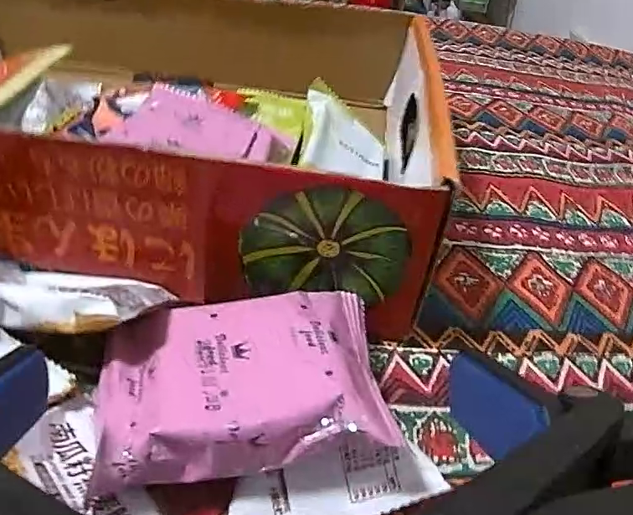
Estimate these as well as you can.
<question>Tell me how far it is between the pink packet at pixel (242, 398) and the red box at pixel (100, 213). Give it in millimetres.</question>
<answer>About 98 millimetres.</answer>
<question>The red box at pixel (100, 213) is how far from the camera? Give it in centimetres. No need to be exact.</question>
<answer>About 21 centimetres.</answer>
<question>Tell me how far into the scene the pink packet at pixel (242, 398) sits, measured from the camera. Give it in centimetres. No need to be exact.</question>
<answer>About 15 centimetres.</answer>
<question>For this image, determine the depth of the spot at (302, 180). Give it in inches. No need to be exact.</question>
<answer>About 8 inches.</answer>
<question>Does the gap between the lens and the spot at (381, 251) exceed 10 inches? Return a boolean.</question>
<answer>False</answer>
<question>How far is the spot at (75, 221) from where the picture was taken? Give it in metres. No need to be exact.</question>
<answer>About 0.22 metres.</answer>
